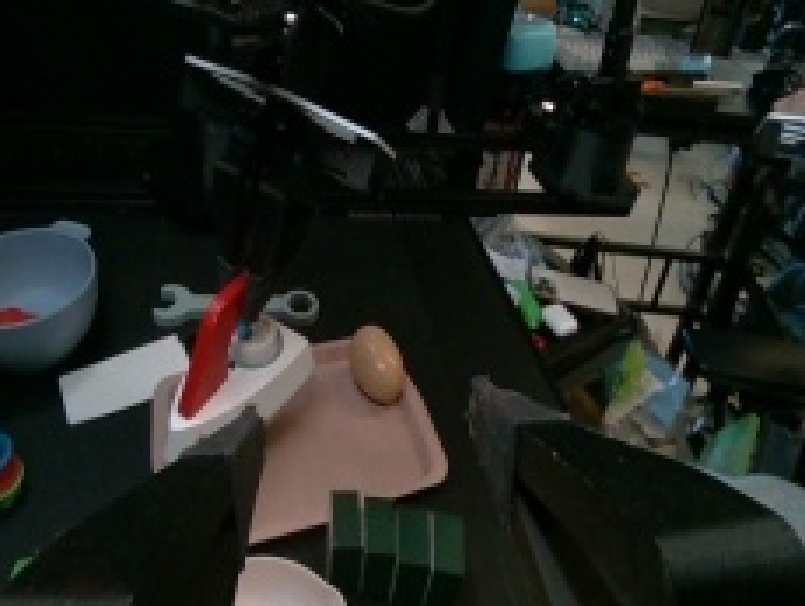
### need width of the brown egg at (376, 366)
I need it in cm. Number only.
4.2

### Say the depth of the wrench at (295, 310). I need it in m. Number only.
0.553

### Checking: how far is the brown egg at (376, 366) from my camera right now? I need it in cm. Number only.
46.9

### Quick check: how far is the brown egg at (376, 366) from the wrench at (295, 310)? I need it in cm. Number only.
12.2

